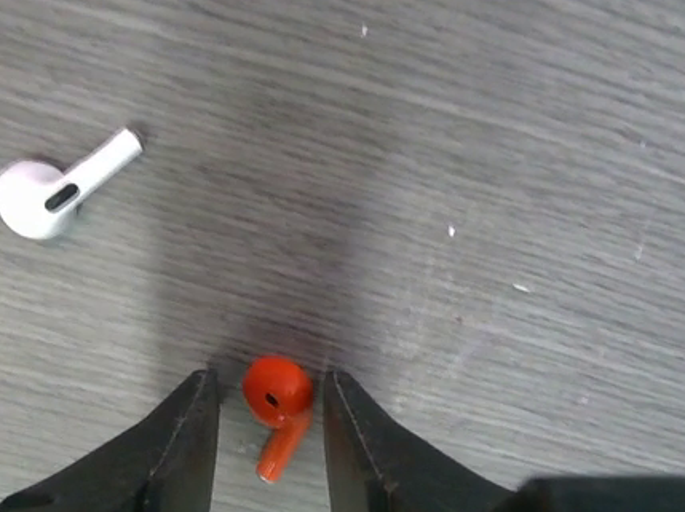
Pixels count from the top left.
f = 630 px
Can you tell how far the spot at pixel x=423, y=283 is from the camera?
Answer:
145 millimeters
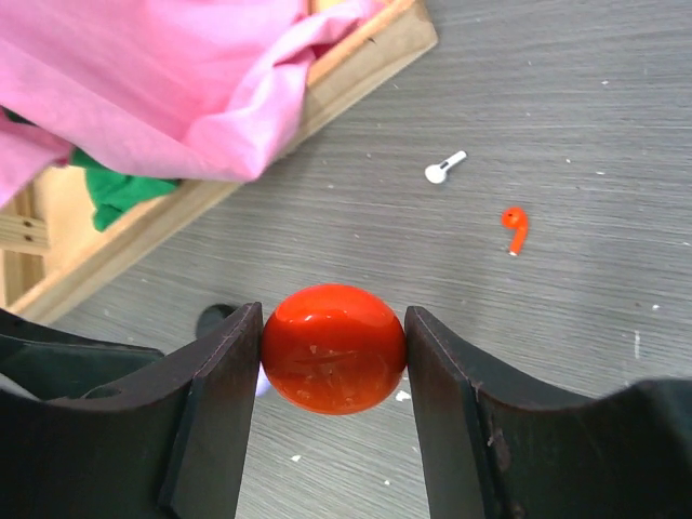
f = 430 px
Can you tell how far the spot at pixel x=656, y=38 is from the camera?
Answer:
275 millimeters
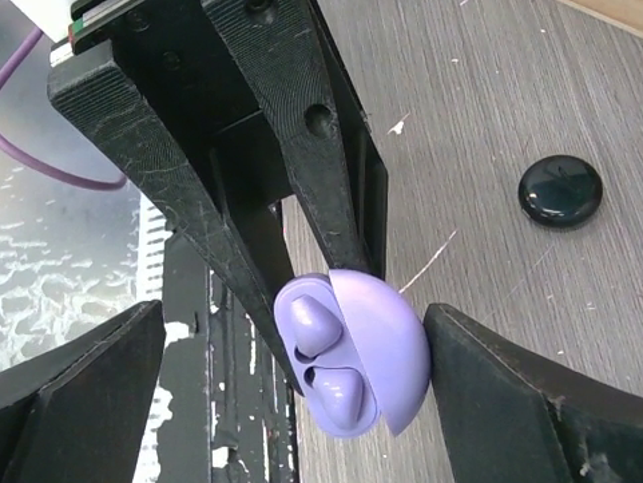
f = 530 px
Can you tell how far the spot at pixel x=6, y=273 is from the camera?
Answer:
482 millimeters
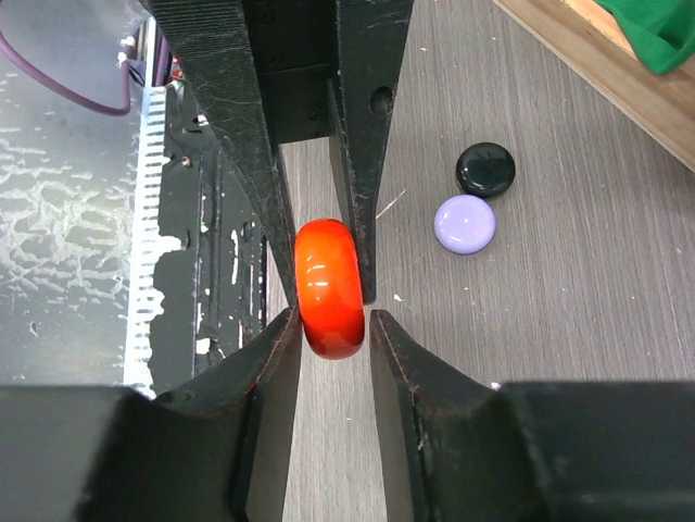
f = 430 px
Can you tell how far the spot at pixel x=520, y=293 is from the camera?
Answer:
351 millimeters
